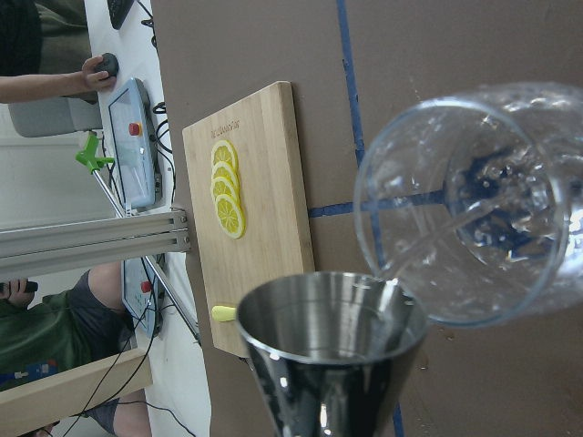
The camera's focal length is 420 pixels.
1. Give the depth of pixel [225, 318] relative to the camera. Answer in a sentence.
The distance between the lens and pixel [225, 318] is 0.587 metres.
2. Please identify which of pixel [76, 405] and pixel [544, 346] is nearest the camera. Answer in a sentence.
Between pixel [76, 405] and pixel [544, 346], the one closer to the camera is pixel [544, 346].
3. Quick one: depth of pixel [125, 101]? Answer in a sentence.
The range from the camera to pixel [125, 101] is 1.042 metres.
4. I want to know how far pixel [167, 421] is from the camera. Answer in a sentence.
The camera sees pixel [167, 421] at a depth of 1.190 metres.
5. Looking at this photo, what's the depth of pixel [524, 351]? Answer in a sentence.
Pixel [524, 351] lies at roughly 0.300 metres from the camera.
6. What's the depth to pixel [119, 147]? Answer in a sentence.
The distance from the camera to pixel [119, 147] is 1.118 metres.
